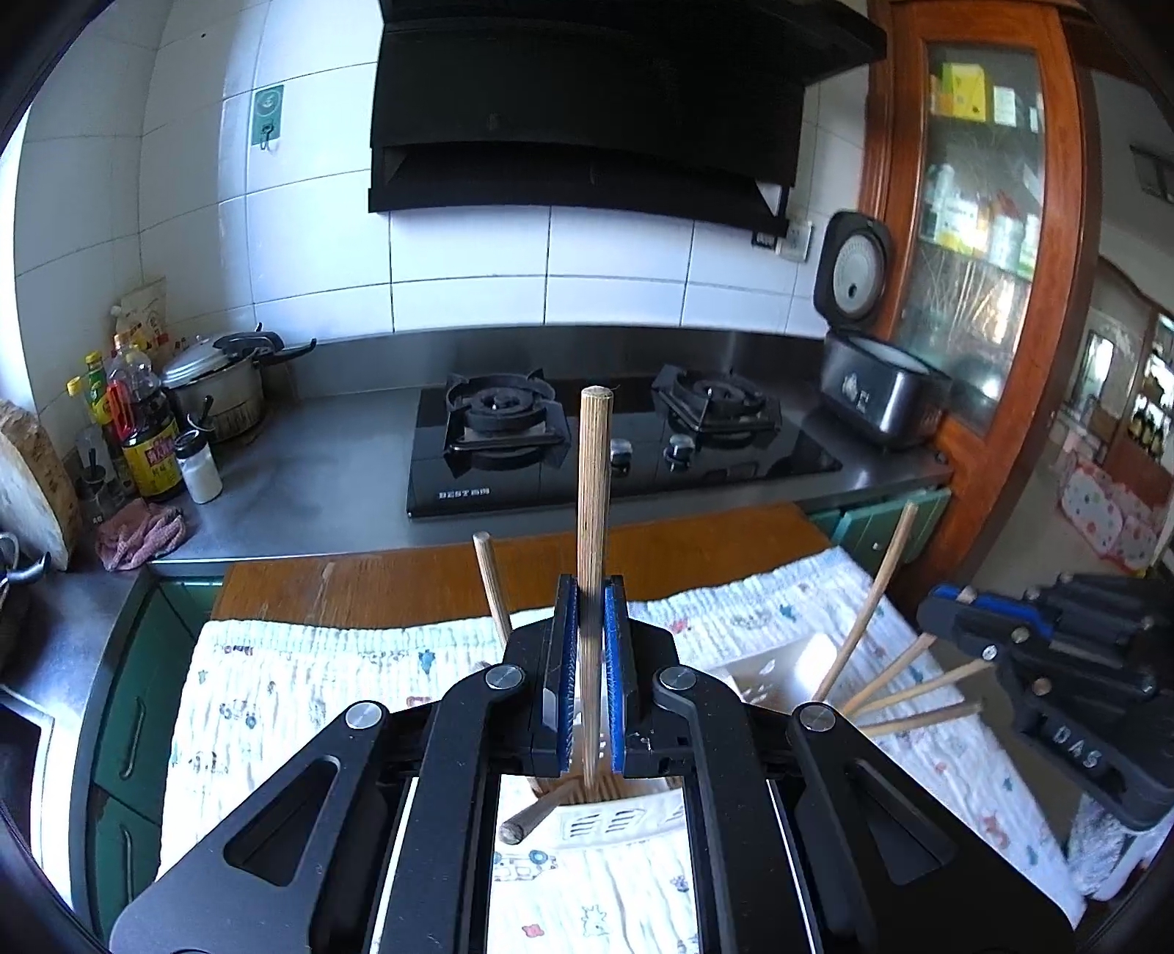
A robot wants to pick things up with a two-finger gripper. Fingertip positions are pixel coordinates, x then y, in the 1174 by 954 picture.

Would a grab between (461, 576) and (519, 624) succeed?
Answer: Yes

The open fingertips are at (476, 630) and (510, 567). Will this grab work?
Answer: Yes

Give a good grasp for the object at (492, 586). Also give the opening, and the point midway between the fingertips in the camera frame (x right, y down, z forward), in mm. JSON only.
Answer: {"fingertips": [[462, 608], [524, 588]], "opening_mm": 29, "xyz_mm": [-42, 53, 185]}

